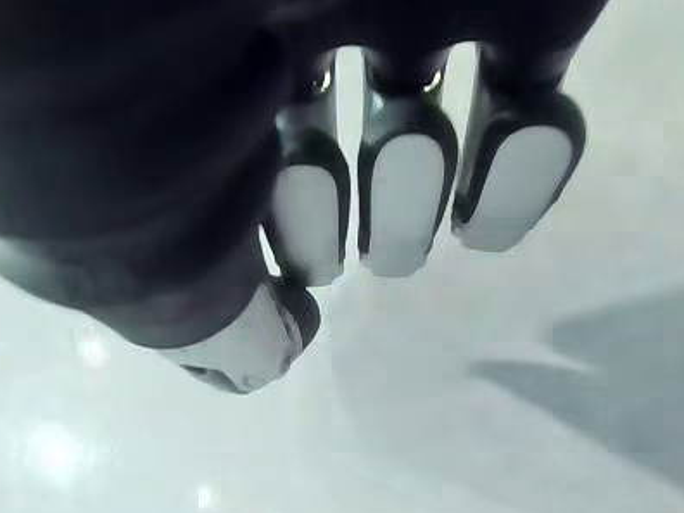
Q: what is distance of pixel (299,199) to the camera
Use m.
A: Approximately 0.099 meters
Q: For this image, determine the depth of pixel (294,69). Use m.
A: Approximately 0.073 meters
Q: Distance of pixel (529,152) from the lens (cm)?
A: Approximately 9.7 centimeters
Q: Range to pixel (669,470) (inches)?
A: Approximately 5.0 inches
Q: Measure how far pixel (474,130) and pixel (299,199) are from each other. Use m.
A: Approximately 0.033 meters
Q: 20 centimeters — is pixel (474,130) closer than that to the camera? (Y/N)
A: Y
